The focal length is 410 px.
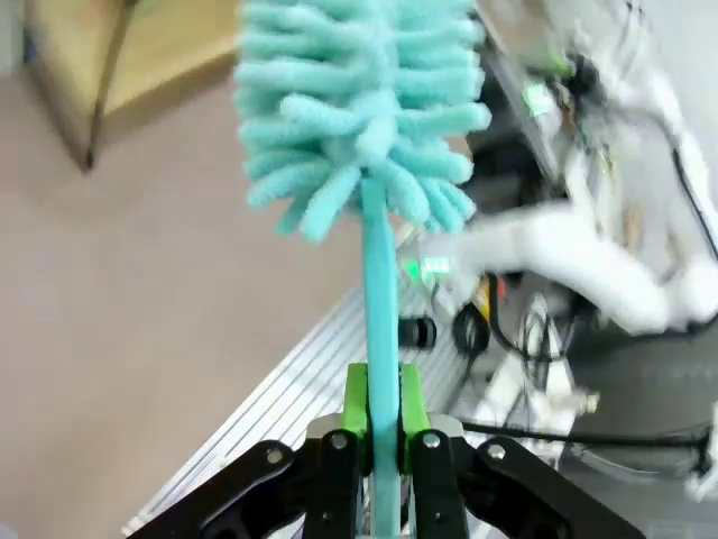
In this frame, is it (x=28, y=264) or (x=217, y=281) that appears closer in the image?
(x=28, y=264)

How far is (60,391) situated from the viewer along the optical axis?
381mm

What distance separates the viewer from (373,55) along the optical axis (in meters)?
0.104

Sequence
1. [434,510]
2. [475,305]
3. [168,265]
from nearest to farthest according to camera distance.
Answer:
[434,510] → [168,265] → [475,305]

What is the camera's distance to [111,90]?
31.6 cm

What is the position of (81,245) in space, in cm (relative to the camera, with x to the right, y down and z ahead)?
(-34.5, -3.8, 42.1)

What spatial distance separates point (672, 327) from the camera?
60.1 centimetres

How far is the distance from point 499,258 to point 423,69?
31.61 inches

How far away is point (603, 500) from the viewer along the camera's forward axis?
1.943 m

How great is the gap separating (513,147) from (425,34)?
2.317 meters

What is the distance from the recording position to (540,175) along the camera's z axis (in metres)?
1.830

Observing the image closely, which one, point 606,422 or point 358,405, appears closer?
point 358,405

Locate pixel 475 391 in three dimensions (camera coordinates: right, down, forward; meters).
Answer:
(0.310, 0.311, 1.038)

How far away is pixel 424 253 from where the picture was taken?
997 millimetres

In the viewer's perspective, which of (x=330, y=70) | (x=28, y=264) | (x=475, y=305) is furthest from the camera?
(x=475, y=305)

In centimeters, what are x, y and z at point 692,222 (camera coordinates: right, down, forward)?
(65.2, -10.4, 60.2)

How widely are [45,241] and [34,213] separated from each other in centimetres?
3.9

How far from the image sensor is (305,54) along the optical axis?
0.107m

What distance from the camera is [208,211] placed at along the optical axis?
21.27 inches

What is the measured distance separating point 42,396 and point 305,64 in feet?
1.611

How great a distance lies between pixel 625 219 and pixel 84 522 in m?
3.036

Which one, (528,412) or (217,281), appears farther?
(528,412)

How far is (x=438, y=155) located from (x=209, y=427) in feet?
1.674
